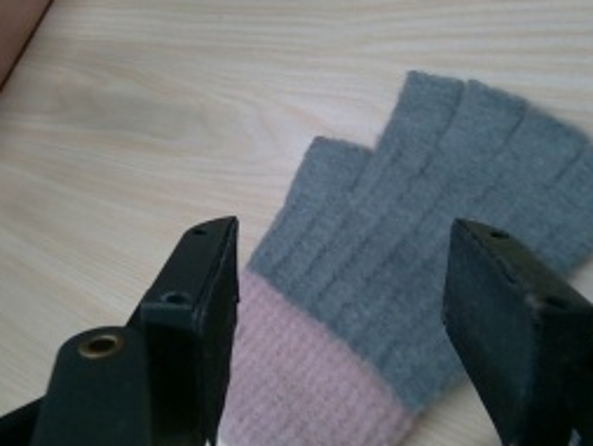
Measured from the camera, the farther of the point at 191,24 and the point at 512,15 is the point at 191,24.
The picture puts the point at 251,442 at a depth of 6.6 inches.
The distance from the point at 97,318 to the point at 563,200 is 8.3 inches.
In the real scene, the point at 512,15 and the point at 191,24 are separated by 7.2 inches, point to point.
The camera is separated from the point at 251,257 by 8.0 inches.
